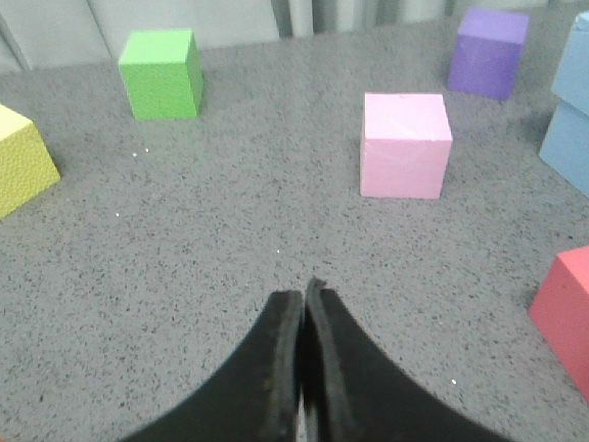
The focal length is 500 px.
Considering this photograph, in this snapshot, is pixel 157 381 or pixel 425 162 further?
pixel 425 162

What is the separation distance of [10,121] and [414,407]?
0.411 meters

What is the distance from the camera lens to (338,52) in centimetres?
57.1

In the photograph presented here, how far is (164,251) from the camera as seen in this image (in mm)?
373

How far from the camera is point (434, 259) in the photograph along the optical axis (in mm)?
358

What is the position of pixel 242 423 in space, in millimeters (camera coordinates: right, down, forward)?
(-7, 26, 66)

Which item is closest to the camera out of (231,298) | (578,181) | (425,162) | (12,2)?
(231,298)

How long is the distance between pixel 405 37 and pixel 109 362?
0.477m

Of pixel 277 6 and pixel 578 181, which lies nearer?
pixel 578 181

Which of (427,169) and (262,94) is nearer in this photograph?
(427,169)

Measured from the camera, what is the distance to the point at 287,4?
0.589 metres

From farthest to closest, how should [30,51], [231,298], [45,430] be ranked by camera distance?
[30,51] → [231,298] → [45,430]

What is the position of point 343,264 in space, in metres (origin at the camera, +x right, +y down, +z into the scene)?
(0.035, 0.031, 0.357)

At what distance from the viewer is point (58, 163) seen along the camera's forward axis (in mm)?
449

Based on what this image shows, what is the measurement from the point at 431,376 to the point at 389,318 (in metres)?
0.044

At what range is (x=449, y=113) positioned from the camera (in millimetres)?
481

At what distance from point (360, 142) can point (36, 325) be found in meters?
0.293

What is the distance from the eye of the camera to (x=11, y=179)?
0.397 m

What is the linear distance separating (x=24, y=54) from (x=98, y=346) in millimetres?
388

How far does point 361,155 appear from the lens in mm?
406

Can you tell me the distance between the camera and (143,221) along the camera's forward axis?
395 millimetres

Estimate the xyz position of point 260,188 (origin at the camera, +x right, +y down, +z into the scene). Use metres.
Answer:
(-0.029, -0.027, 0.417)

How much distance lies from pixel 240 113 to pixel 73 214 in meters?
0.183
